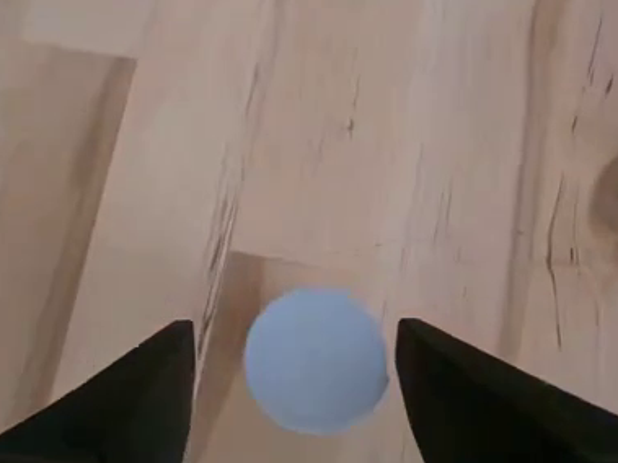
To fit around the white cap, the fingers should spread 1.0 inches.
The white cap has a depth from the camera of 3.6 inches.
